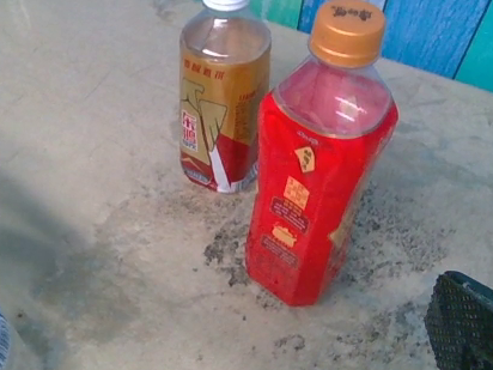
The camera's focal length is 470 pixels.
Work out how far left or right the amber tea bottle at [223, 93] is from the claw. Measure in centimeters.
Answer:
Roughly 1.6 centimeters to the right.
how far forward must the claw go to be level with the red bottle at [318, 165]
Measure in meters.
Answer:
About 0.132 meters, forward only.
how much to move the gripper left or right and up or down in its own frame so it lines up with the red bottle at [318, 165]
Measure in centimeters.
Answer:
It's 6.0 centimeters to the right and 4.8 centimeters down.
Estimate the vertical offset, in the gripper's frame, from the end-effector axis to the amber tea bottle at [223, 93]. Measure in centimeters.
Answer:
You'd move 5.2 centimeters down.
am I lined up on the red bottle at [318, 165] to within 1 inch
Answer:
No.
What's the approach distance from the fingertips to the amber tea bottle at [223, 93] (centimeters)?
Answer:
Still 23.6 centimeters.
